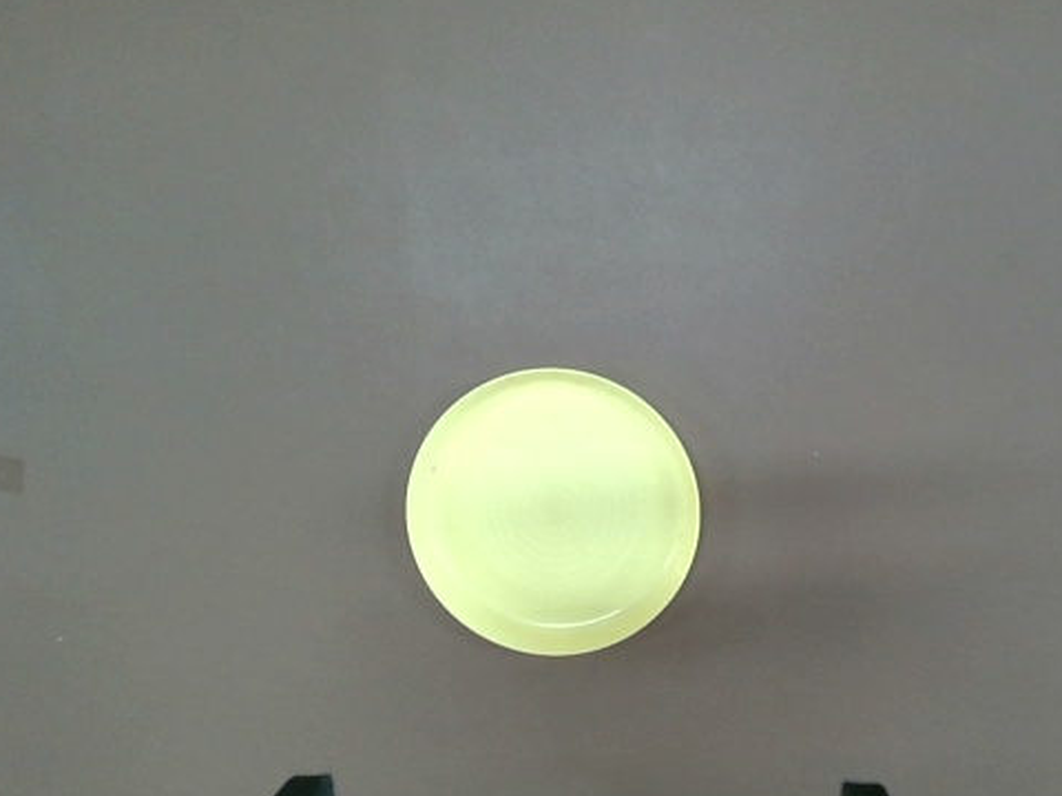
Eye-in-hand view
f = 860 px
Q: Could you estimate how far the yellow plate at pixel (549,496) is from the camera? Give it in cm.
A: 55.4 cm
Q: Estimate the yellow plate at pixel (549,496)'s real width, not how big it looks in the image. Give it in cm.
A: 18.6 cm
